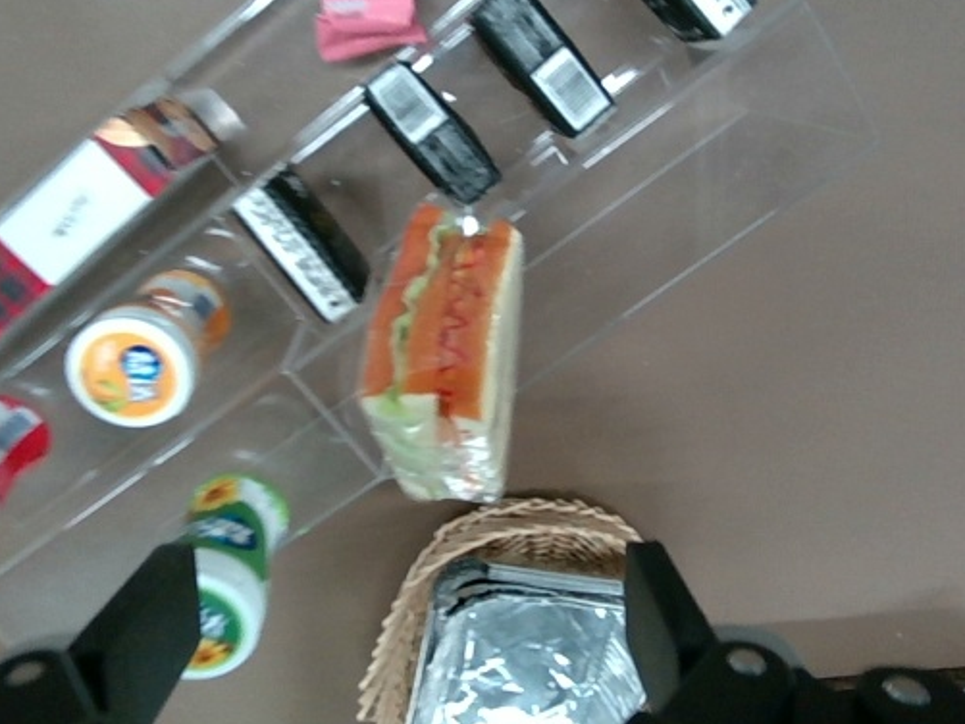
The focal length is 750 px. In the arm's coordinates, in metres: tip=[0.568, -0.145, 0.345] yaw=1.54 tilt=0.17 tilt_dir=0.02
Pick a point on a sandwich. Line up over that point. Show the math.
Sandwich: pixel (445, 349)
Where the gripper would land: (435, 351)
Offset right in the image: about 0.003 m
Offset up in the image: about -0.001 m
Image right, in the arm's axes = (cos(yaw), sin(yaw)) = (cos(1.54), sin(1.54)) = (0.031, 1.000)
Image up, in the arm's axes = (-sin(yaw), cos(yaw)) = (-1.000, 0.031)
Move = offset right * image right + offset up * image up = 0.003 * (0.031, 1.000) + (-0.001) * (-1.000, 0.031) = (0.001, 0.003) m
Goal = tip + move = (0.568, -0.145) + (0.001, 0.003) = (0.569, -0.142) m
Length of the move = sqrt(0.001^2 + 0.003^2) = 0.003 m
Lined up before moving (within 0.02 m)? 0.003 < 0.02, so yes
